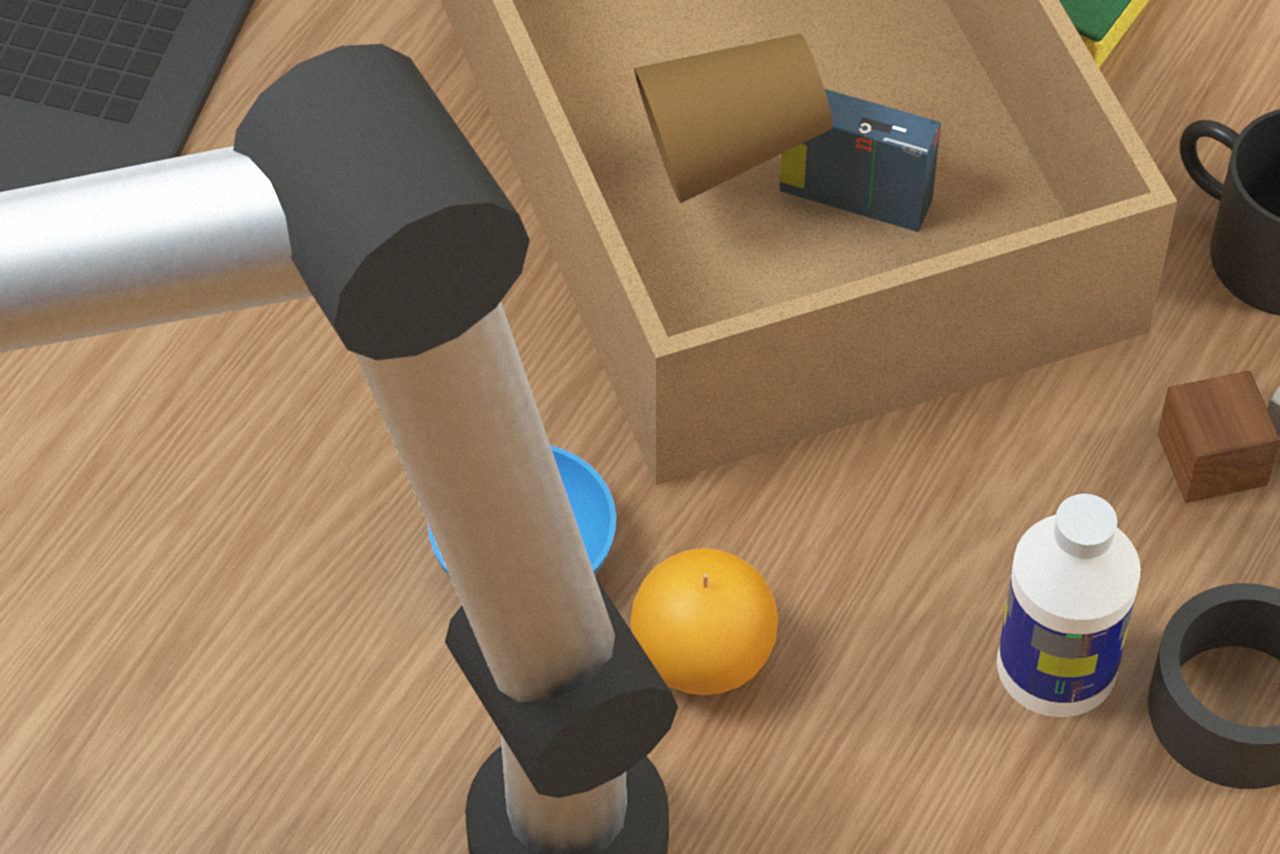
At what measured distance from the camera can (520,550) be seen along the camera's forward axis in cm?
135.9

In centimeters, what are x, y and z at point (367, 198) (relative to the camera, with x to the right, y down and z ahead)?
(-9.6, -8.0, 113.6)

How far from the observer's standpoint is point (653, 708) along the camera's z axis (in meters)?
1.504

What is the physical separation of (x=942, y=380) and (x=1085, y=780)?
9.92 inches

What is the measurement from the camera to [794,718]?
1.705 metres

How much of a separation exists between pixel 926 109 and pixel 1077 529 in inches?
16.34

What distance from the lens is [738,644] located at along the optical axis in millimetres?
1665

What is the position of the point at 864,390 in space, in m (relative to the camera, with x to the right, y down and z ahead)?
(0.124, -0.020, 1.788)

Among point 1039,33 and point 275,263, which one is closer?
point 275,263

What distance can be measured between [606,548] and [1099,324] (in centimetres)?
31.7

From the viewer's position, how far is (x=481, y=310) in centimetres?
118.9

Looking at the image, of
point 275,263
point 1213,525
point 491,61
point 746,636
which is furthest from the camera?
point 491,61

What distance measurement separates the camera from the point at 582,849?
1611mm

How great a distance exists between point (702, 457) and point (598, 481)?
69 mm

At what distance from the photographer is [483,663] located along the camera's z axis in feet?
4.944

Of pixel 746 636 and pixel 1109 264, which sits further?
pixel 1109 264

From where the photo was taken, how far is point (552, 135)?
1.781 meters
